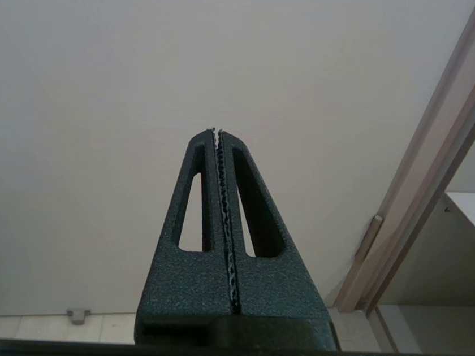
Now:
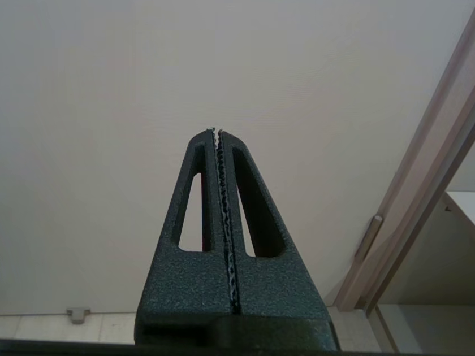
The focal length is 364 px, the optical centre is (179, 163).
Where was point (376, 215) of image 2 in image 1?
[377, 215]
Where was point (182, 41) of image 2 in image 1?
[181, 42]
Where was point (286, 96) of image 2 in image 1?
[286, 97]
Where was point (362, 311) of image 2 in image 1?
[362, 312]
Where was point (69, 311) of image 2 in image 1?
[69, 312]
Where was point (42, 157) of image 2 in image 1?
[41, 158]
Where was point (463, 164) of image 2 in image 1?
[463, 164]
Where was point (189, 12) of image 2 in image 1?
[187, 13]
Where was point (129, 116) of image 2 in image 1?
[128, 117]
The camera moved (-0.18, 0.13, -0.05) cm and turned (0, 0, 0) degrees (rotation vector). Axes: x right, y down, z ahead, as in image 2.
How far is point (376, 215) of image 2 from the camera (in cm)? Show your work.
Same point in image 1: (377, 215)
Lens distortion: small
Corrected for the turn = (377, 215) rotated by (0, 0, 0) degrees = (377, 215)
Shift in x = 377 - 376 = 1 px, too small to triangulate
Depth ~ 68.1 cm
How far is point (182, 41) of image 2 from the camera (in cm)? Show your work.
Same point in image 1: (181, 42)
Lens distortion: small
Corrected for the turn = (181, 42) rotated by (0, 0, 0) degrees = (181, 42)
Shift in x = 181 - 182 = -1 px, too small to triangulate
Depth ~ 47.4 cm
